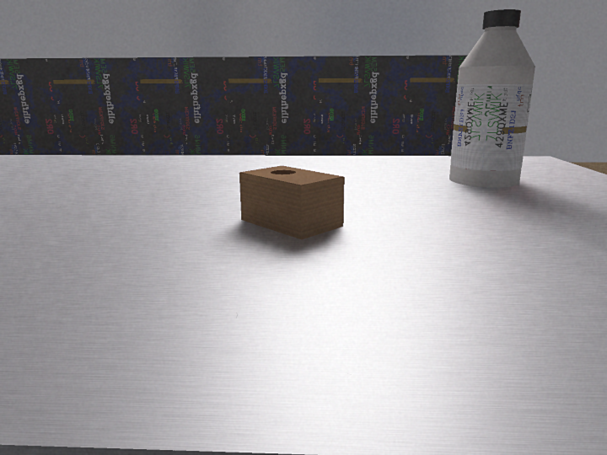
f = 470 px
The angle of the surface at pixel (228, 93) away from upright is 0°.
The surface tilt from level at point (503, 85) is 89°.
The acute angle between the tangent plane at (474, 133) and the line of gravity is 0°.
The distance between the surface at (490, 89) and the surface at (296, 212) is 22.9 cm.
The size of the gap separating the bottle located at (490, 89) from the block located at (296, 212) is 17.8 cm.
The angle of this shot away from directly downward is 73°.
